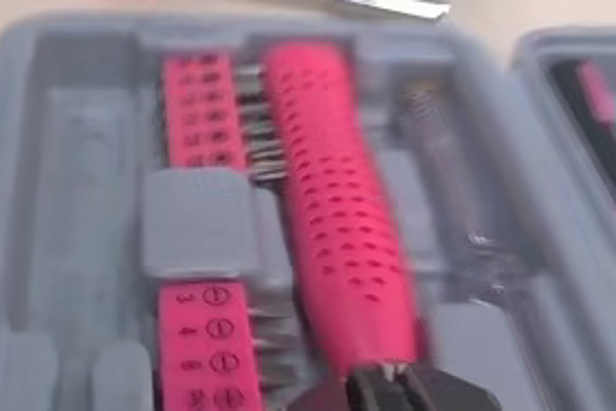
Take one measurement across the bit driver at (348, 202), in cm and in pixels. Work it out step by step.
Real span: about 2.1 cm
Endpoints: (286, 216), (385, 194)
Apparent span = sqrt((385 - 286)^2 + (216 - 194)^2) = 101 px
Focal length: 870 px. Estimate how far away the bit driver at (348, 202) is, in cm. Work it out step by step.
Distance = focal length * real span / apparent span = 870 * 2.1 / 101 = 18.1 cm
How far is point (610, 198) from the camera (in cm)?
19.7
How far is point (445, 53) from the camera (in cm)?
22.5
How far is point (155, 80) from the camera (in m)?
0.22
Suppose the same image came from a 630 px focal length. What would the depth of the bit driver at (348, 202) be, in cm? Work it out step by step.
Distance = focal length * real span / apparent span = 630 * 2.1 / 101 = 13.1 cm
